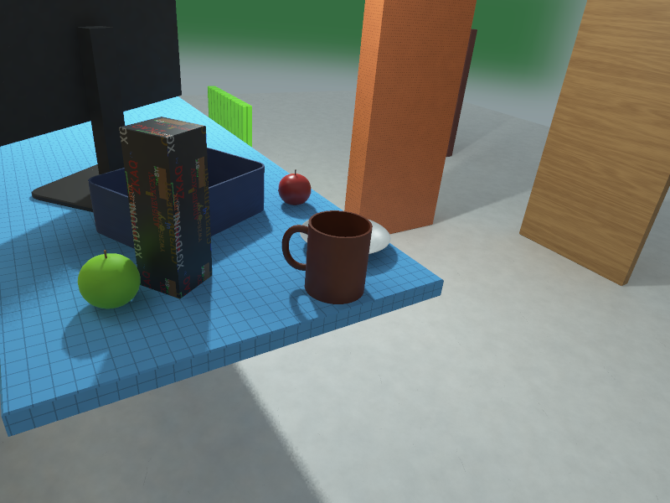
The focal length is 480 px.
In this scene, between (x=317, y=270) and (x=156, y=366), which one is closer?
(x=156, y=366)

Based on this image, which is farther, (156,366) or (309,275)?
(309,275)

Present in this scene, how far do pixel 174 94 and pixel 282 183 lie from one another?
0.373 m

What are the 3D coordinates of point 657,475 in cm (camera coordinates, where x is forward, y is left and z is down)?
(129.7, -86.3, 60.1)

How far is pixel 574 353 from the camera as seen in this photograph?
5.687 ft

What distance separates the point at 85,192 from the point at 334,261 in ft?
1.739

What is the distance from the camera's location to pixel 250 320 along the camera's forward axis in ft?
1.955

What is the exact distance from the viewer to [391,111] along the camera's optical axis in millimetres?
2123

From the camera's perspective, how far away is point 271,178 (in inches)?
40.98

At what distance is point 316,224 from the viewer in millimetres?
657

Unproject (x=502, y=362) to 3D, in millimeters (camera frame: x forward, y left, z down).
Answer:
(1655, -572, 380)

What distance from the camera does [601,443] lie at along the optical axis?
1.377 meters

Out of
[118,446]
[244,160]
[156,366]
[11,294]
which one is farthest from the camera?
[118,446]

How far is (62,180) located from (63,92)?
0.196 m

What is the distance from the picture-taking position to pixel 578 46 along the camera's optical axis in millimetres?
2146

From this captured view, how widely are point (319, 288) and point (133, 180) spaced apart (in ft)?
0.862

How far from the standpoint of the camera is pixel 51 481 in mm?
1139

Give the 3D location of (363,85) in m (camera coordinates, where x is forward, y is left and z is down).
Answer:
(2.073, -0.124, -0.712)

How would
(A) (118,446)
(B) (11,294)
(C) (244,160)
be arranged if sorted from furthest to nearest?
(A) (118,446) → (C) (244,160) → (B) (11,294)

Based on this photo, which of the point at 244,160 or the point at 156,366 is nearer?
the point at 156,366

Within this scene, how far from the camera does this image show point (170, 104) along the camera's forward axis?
61.35 inches

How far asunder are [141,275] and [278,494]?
2.525 ft

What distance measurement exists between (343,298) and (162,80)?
670 mm
